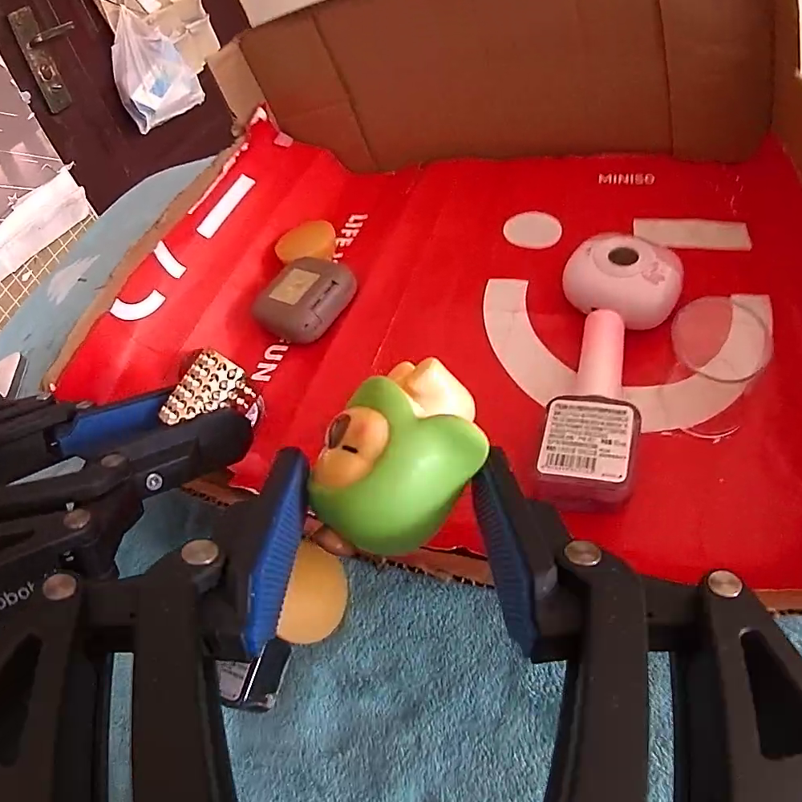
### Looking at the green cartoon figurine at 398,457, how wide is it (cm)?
4.5 cm.

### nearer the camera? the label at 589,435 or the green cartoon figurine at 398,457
The green cartoon figurine.

